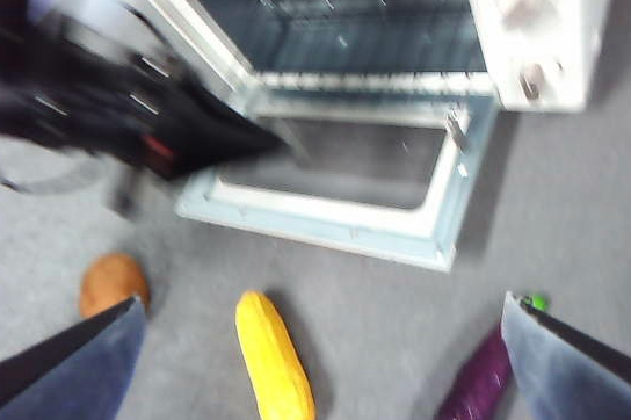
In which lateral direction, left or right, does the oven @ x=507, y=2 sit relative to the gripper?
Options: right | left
right
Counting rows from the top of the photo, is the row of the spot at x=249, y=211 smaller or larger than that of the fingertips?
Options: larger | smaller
smaller
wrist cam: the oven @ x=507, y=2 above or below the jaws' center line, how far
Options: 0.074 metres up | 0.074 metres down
0.074 metres up
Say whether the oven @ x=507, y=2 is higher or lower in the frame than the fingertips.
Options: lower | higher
higher
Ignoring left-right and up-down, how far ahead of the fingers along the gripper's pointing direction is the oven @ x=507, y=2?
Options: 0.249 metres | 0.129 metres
0.249 metres
